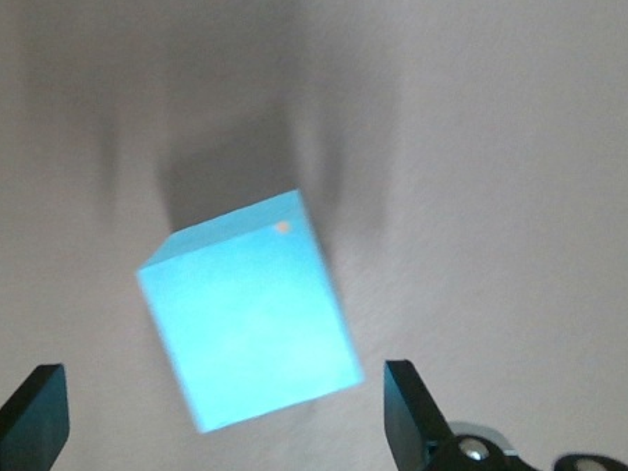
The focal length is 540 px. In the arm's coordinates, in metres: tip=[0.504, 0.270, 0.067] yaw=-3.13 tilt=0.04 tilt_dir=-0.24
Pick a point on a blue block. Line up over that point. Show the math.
Blue block: at (236, 287)
Going straight down, the gripper lands at: (230, 349)
Gap right in the picture ≈ 0.002 m
Gap up in the picture ≈ 0.021 m
Picture right, in the arm's axes = (cos(yaw), sin(yaw)) = (cos(-3.13), sin(-3.13)) = (-1.000, -0.012)
Picture up, in the arm's axes = (-sin(yaw), cos(yaw)) = (0.012, -1.000)
Move = gap right × picture right + gap up × picture up = 0.002 × (-1.000, -0.012) + 0.021 × (0.012, -1.000) = (-0.002, -0.021) m
Goal = tip + move = (0.504, 0.270) + (-0.002, -0.021) = (0.502, 0.249) m
Length of the move = √((-0.002)² + (-0.021)²) = 0.021 m
Lined up before the move (within 0.02 m)? 0.021 ≥ 0.02, so no
